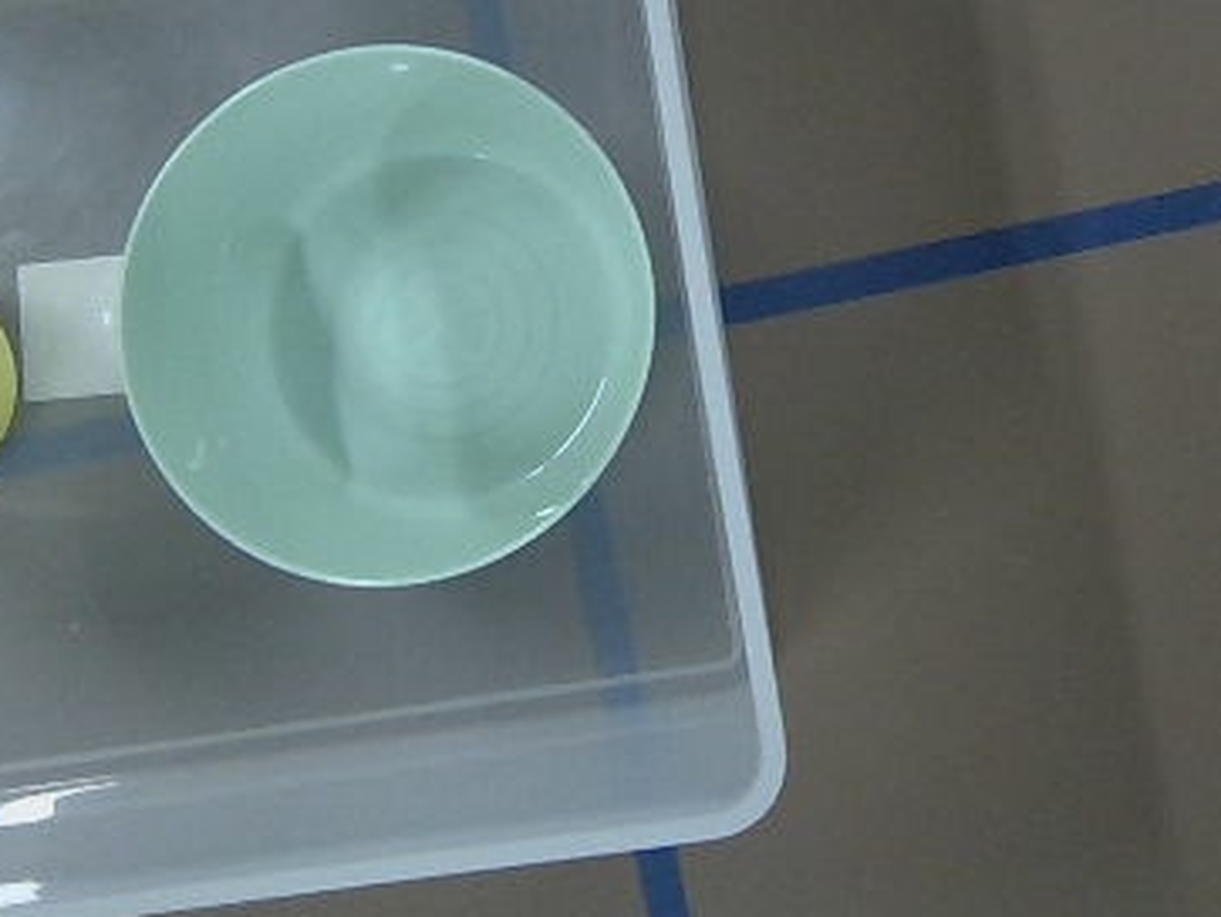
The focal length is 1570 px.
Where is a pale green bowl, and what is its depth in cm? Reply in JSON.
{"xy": [389, 288], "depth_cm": 38.9}
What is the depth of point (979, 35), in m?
0.390
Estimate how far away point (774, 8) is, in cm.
39.2
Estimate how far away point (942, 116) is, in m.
0.389
